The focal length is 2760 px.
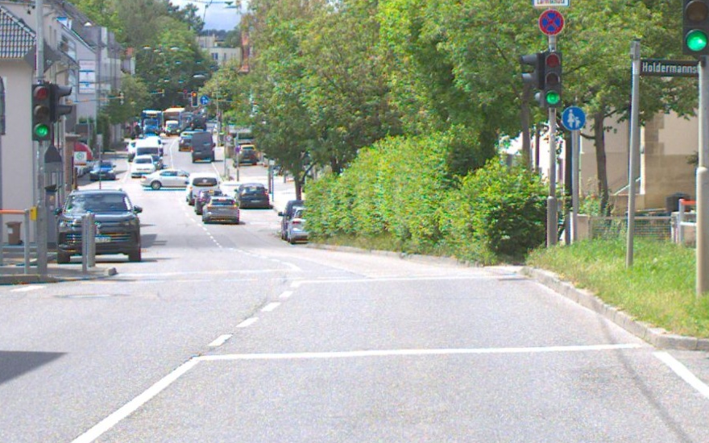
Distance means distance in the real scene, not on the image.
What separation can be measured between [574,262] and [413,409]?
63.7ft

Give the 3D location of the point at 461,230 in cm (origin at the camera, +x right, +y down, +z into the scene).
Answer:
(217, 19, 5614)

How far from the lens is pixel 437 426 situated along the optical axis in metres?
17.8

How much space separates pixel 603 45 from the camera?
4757 cm

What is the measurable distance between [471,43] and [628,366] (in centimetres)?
2709

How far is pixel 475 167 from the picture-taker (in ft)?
181

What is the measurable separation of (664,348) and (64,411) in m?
7.18

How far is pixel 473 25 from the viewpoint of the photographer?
4721cm

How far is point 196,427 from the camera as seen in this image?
17.9 metres

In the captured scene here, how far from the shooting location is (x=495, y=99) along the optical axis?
53239 mm

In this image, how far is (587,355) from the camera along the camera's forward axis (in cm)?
2435

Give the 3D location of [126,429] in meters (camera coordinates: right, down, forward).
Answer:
(-1.47, 1.34, 17.84)

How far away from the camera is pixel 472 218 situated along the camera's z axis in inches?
2115

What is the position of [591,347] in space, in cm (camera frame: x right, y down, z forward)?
(219, 115, 2542)

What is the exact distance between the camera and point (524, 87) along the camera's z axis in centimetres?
4786

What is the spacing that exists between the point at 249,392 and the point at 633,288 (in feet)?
35.2
